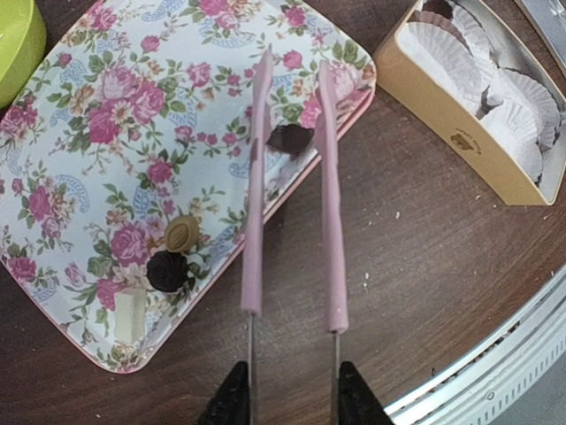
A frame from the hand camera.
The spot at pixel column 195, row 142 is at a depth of 186 mm.
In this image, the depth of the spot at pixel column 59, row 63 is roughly 164 mm.
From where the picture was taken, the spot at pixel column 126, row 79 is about 176 mm away.
